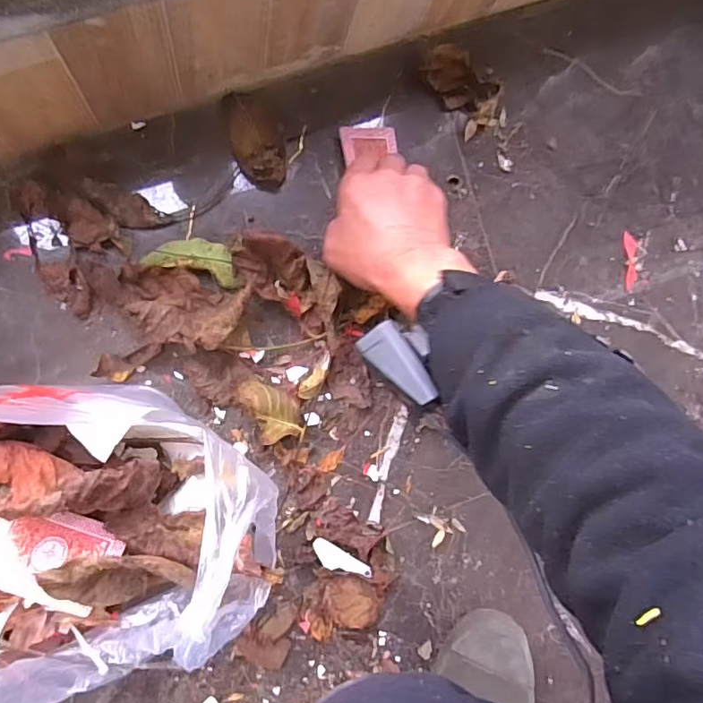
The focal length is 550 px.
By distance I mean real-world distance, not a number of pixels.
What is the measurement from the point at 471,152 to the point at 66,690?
21.23 inches

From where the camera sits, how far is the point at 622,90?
1.926 ft

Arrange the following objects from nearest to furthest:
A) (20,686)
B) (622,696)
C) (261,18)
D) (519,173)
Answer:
(622,696) → (20,686) → (261,18) → (519,173)

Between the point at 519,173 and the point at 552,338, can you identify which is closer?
the point at 552,338

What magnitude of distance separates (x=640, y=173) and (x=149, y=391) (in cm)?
51.9

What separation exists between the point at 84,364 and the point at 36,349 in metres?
0.043

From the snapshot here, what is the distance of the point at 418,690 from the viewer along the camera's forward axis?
223 millimetres

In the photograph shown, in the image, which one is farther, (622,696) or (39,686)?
(39,686)

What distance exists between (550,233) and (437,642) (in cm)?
42.1

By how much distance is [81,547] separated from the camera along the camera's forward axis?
1.106 feet

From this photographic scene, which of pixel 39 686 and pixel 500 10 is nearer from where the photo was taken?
pixel 39 686

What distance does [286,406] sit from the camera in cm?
49.2

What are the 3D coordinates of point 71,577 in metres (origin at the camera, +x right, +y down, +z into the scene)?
(-0.162, 0.131, 0.297)

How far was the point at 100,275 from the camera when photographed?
0.454 meters

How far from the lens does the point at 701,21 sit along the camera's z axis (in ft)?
1.978

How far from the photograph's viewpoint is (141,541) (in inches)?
13.04

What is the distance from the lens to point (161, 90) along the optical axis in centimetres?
46.5

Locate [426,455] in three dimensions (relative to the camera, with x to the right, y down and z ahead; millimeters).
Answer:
(71, 103, 540)

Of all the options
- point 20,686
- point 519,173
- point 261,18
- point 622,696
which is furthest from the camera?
point 519,173

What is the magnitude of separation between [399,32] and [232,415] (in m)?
0.376

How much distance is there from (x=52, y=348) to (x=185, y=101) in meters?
0.248

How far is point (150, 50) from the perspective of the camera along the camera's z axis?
1.331 ft

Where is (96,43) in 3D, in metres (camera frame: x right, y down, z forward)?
(-0.174, -0.207, 0.377)
